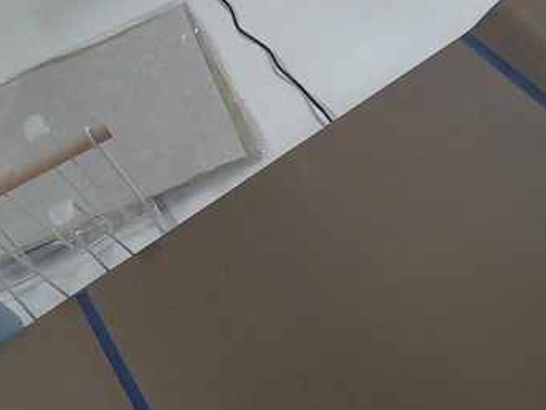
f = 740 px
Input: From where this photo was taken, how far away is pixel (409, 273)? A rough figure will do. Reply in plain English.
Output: The camera is 22 inches from pixel (409, 273).
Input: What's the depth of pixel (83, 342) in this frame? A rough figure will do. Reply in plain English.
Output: 23 inches or so.
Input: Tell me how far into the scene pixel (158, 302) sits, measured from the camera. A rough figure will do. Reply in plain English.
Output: 24 inches, roughly.
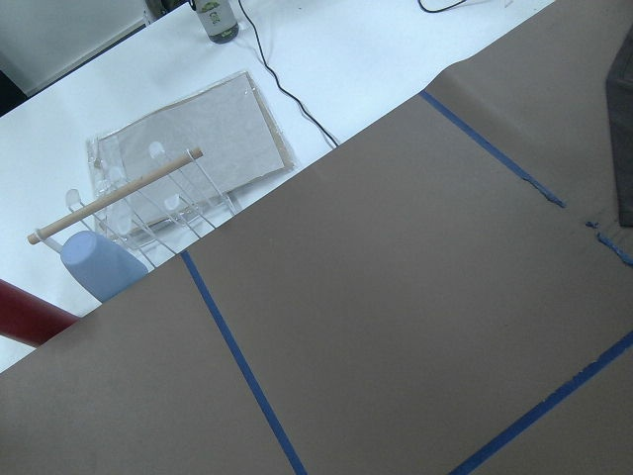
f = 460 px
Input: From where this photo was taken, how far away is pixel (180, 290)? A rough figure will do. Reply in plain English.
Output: The camera is 23 inches from pixel (180, 290).
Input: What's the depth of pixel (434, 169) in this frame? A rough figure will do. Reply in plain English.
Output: 23 inches or so.
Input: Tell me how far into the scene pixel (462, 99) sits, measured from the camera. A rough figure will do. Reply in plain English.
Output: 25 inches, roughly.
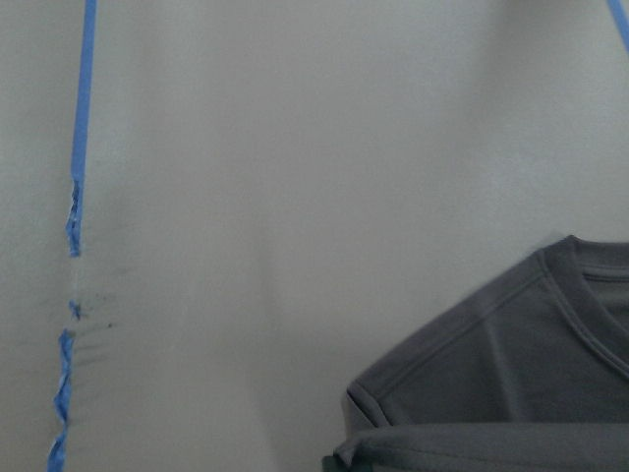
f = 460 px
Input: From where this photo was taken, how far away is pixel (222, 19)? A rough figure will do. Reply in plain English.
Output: The camera is 14 inches from pixel (222, 19).
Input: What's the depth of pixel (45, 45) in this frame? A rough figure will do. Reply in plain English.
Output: 14 inches or so.
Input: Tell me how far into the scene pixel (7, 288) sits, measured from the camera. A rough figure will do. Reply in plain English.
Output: 11 inches, roughly.
